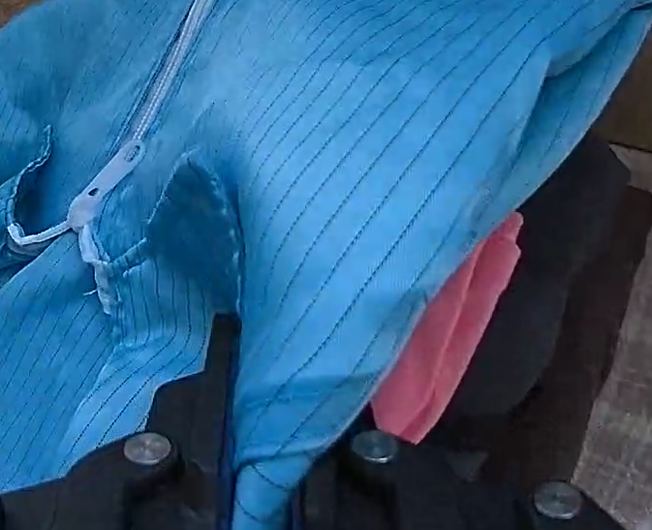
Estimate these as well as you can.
Find how much deeper pixel x=628, y=226 is than pixel x=298, y=212 in this image.
15.1 cm, approximately.
What depth would a depth sensor at the camera report for pixel x=345, y=190?
Estimated at 10.7 cm.
What's the distance from my viewpoint to pixel x=354, y=344?
The camera is 9.5 cm from pixel x=354, y=344.
What's the difference between how far pixel x=638, y=505 is and how far pixel x=418, y=283 is from the camera?
Roughly 12.6 cm farther from the camera.
Find the distance between pixel x=430, y=529 and the camera.
7.4 cm, roughly.
What distance separates pixel x=354, y=344 from pixel x=638, y=505?
Close to 20.8 cm.
